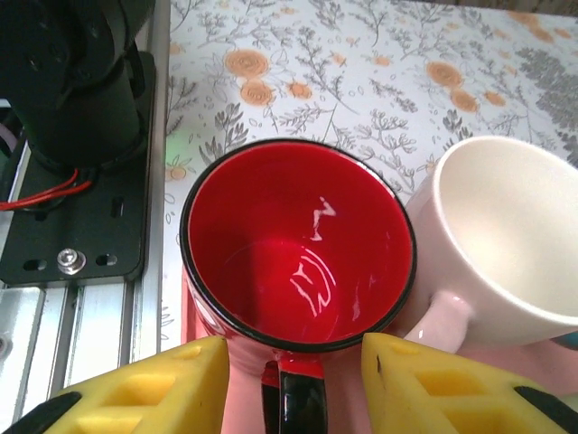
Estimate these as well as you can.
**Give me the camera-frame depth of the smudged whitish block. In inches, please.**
Not in frame

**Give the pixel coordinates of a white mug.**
x=506, y=235

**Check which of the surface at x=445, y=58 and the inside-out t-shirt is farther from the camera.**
Inside-out t-shirt not found

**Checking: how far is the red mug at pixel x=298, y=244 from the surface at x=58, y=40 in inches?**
About 5.5 inches

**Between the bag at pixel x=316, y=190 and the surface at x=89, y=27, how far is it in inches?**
Not in the image

